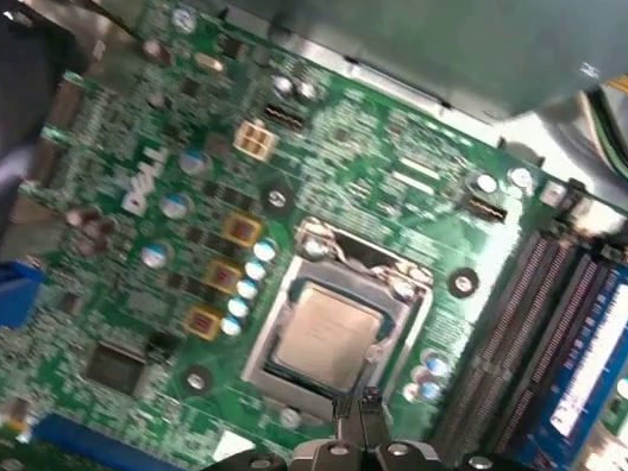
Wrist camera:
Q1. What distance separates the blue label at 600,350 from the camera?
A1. About 152 mm.

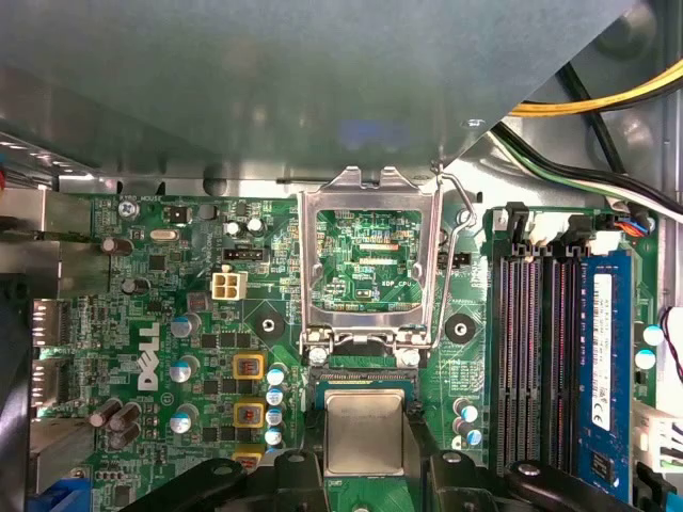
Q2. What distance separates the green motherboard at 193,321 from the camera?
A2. About 161 mm.

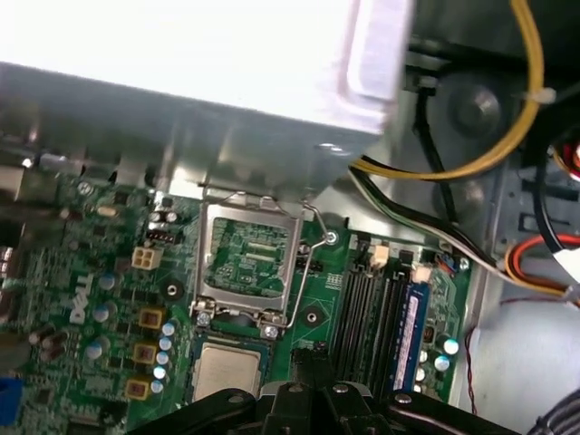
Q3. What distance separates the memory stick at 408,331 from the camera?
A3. About 172 mm.

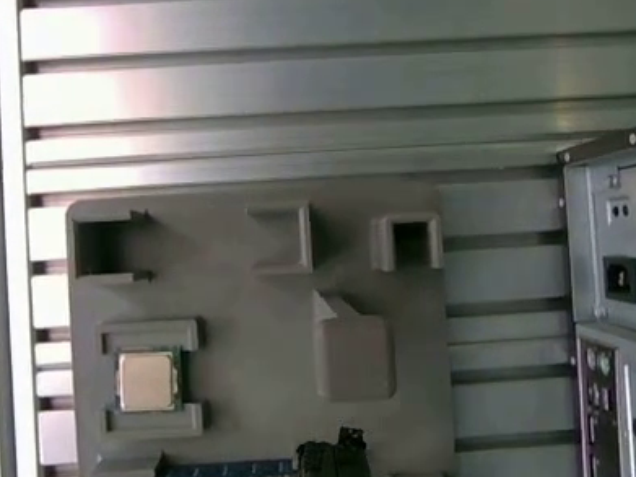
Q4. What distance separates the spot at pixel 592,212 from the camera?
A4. About 379 mm.

